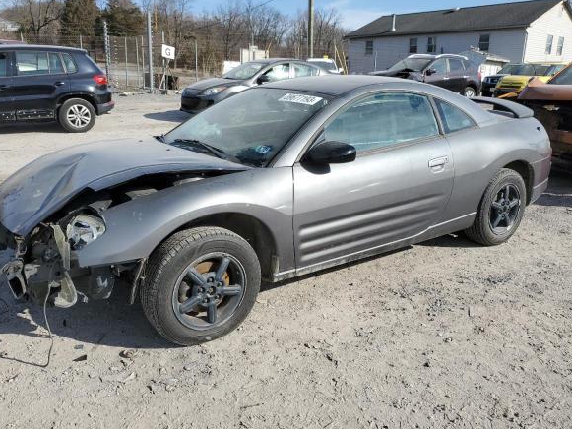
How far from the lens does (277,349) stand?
9.95ft

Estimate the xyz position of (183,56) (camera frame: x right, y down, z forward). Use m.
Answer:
(-6.66, -10.27, 32.91)

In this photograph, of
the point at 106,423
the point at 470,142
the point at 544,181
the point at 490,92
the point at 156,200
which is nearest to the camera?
the point at 106,423

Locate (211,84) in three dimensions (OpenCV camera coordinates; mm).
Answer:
(-1827, -3184, 12375)

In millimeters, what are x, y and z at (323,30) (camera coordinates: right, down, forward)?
(4778, -23617, 65061)

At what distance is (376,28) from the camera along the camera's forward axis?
4568 centimetres

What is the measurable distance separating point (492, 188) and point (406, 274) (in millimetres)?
1099

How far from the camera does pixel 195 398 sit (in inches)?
102

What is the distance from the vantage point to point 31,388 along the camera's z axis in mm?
2604

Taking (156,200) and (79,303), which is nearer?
(156,200)

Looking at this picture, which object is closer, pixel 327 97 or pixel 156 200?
pixel 156 200

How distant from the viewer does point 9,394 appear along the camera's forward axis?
255 centimetres

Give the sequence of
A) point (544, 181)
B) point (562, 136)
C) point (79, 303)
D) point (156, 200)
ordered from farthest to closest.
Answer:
point (562, 136), point (544, 181), point (79, 303), point (156, 200)

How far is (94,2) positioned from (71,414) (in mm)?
53310

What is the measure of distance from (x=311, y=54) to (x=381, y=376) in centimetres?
2417

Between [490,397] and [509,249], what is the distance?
7.77ft

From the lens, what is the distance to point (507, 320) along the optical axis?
3431mm

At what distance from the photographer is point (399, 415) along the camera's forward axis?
2.50 metres

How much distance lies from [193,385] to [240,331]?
60 cm

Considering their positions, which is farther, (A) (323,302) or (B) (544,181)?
(B) (544,181)

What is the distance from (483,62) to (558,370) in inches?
1215

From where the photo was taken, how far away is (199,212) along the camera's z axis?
9.39 feet

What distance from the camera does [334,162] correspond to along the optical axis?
10.8 ft
